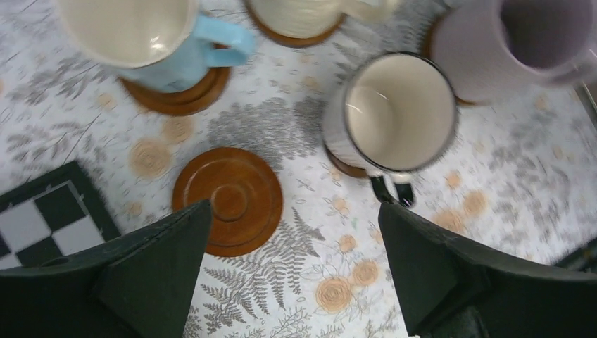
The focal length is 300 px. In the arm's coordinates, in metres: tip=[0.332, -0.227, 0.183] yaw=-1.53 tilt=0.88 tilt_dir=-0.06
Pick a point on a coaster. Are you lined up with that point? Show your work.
Coaster: at (179, 98)
Where the gripper would land if it went straight down: (278, 191)
Offset right in the image ≈ -0.095 m
Offset up in the image ≈ 0.090 m
Image right, in the arm's axes = (cos(yaw), sin(yaw)) = (cos(-1.53), sin(-1.53)) = (0.041, -0.999)
Image up, in the arm's axes = (-sin(yaw), cos(yaw)) = (0.999, 0.041)
Move = offset right * image right + offset up * image up = -0.095 * (0.041, -0.999) + 0.090 * (0.999, 0.041) = (0.086, 0.099) m
Target = tip + move = (0.332, -0.227) + (0.086, 0.099) = (0.418, -0.128) m
Distance to move = sqrt(0.086^2 + 0.099^2) = 0.131 m
Lined up (within 0.02 m)? 0.131 >= 0.02, so no
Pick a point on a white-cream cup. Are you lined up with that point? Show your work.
White-cream cup: at (398, 113)
Where the gripper would land if it went straight down: (278, 191)
Offset right in the image ≈ 0.115 m
Offset up in the image ≈ 0.077 m
Image right, in the arm's axes = (cos(yaw), sin(yaw)) = (cos(-1.53), sin(-1.53)) = (0.041, -0.999)
Image up, in the arm's axes = (-sin(yaw), cos(yaw)) = (0.999, 0.041)
Move = offset right * image right + offset up * image up = 0.115 * (0.041, -0.999) + 0.077 * (0.999, 0.041) = (0.082, -0.112) m
Target = tip + move = (0.332, -0.227) + (0.082, -0.112) = (0.414, -0.339) m
Distance to move = sqrt(0.082^2 + (-0.112)^2) = 0.139 m
Lined up (within 0.02 m)? 0.139 >= 0.02, so no
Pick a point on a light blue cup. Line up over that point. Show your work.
Light blue cup: at (134, 36)
Where the gripper would land if it went straight down: (278, 191)
Offset right in the image ≈ -0.094 m
Offset up in the image ≈ 0.103 m
Image right, in the arm's axes = (cos(yaw), sin(yaw)) = (cos(-1.53), sin(-1.53)) = (0.041, -0.999)
Image up, in the arm's axes = (-sin(yaw), cos(yaw)) = (0.999, 0.041)
Move = offset right * image right + offset up * image up = -0.094 * (0.041, -0.999) + 0.103 * (0.999, 0.041) = (0.099, 0.098) m
Target = tip + move = (0.332, -0.227) + (0.099, 0.098) = (0.431, -0.129) m
Distance to move = sqrt(0.099^2 + 0.098^2) = 0.139 m
Already lined up (within 0.02 m)? 0.139 >= 0.02, so no
